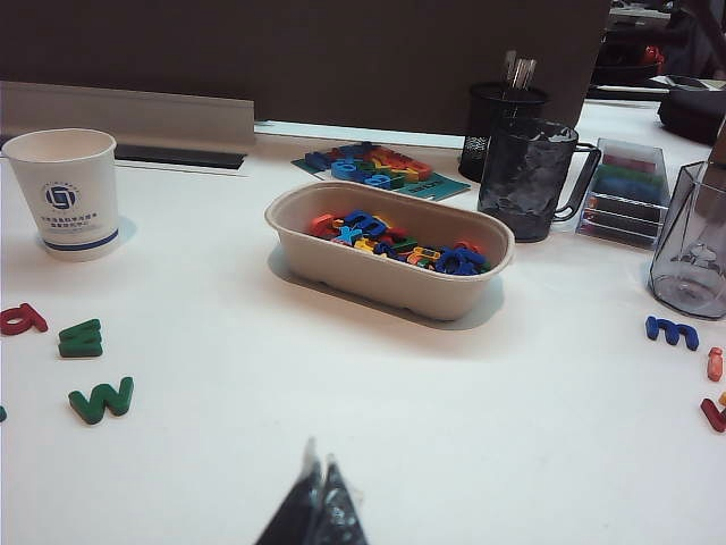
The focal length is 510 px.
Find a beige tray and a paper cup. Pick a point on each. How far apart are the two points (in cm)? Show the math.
Beige tray: pixel (437, 295), depth: about 34.9 cm
Paper cup: pixel (64, 169), depth: about 35.9 cm
Offset across the image: about 27.2 cm
Depth offset = 35.9 - 34.9 = 1.0 cm
Total distance = sqrt(offset across the image^2 + depth offset^2) = sqrt(27.2^2 + 1.0^2) = 27.2 cm
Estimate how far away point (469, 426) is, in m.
0.291
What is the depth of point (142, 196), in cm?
50.9
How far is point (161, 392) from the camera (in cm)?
29.7
